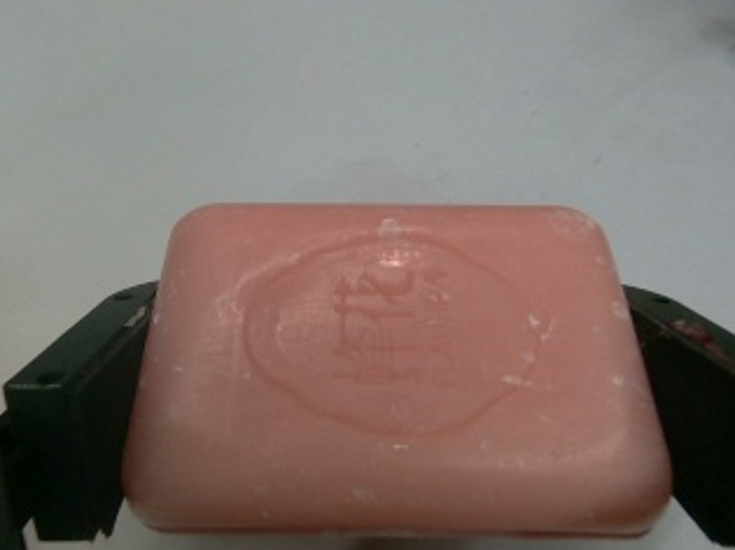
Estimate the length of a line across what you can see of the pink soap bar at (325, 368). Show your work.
Physical span ≈ 7.3 cm
Endpoints: (142, 366), (641, 372)
Span in pixels = √((641 - 142)² + (372 - 366)²) = 499 px
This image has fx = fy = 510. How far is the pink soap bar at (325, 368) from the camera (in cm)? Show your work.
Distance = focal length · physical span / span in pixels = 510 · 7.3 / 499 = 7.5 cm
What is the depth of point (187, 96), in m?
0.177
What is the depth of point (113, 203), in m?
0.153
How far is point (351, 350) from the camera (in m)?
0.073
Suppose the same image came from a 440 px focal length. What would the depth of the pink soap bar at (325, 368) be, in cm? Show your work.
Distance = focal length · physical span / span in pixels = 440 · 7.3 / 499 = 6.4 cm
